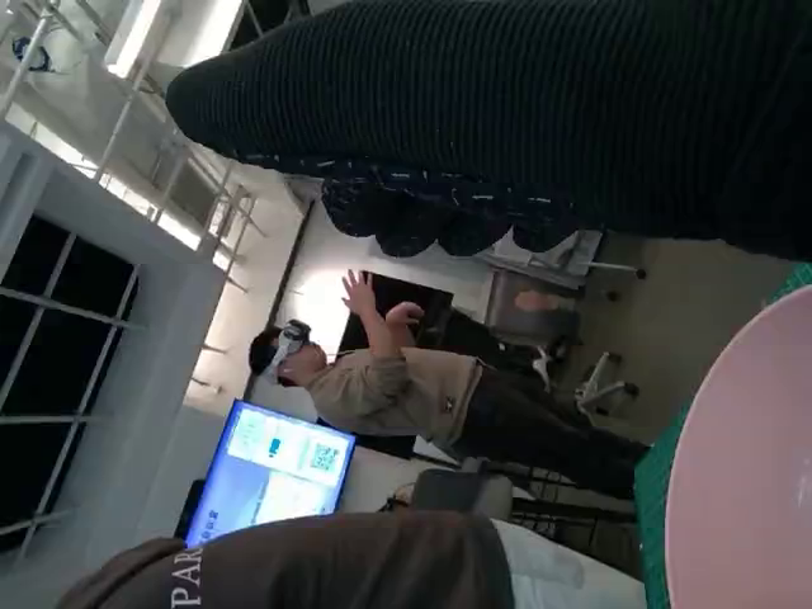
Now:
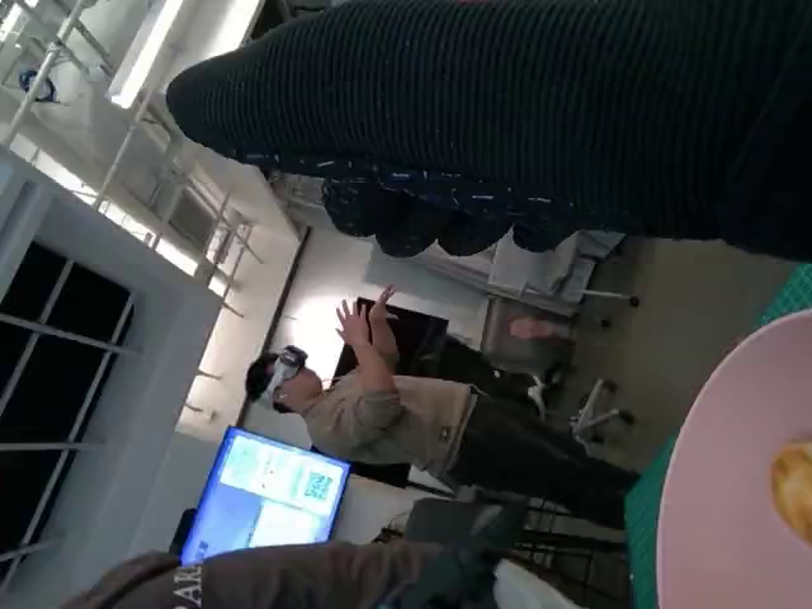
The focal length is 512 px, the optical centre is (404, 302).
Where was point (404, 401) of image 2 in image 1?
[410, 373]
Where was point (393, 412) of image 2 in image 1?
[401, 380]
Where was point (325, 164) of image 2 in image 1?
on the gripper
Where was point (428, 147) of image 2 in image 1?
moved
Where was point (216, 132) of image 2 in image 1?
on the gripper
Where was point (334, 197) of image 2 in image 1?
on the gripper
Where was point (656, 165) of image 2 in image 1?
on the gripper
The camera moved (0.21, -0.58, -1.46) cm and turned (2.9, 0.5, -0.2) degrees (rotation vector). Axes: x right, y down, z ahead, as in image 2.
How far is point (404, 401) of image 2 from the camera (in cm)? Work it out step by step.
Match in image 1: (410, 373)
Lens distortion: small
Corrected for the turn = (410, 373) rotated by (-2.9, -0.5, 0.2) degrees = (405, 400)
Parallax in x = 405 − 404 = 1 px, too small to triangulate
Depth ≈ 143.5 cm
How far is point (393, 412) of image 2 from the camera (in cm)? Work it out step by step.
Match in image 1: (401, 380)
Lens distortion: small
Corrected for the turn = (401, 380) rotated by (-2.9, -0.5, 0.2) degrees = (396, 407)
Parallax in y = 407 − 412 = -5 px, too small to triangulate
Depth ≈ 138.0 cm
